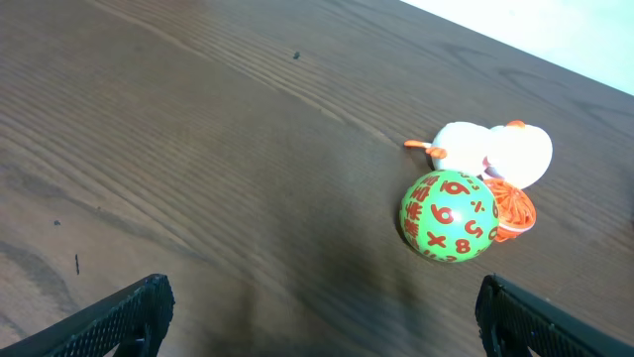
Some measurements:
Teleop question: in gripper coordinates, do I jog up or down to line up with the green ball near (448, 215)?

down

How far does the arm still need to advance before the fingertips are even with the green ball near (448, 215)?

102 mm

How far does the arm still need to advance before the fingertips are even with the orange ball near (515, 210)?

150 mm

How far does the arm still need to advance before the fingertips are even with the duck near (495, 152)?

180 mm

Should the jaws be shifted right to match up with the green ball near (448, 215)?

yes

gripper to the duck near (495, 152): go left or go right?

right

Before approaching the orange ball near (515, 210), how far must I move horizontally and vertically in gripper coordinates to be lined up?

159 mm right, 65 mm down

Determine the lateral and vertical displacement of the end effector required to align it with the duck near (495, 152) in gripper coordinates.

148 mm right, 26 mm down

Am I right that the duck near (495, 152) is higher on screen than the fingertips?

yes

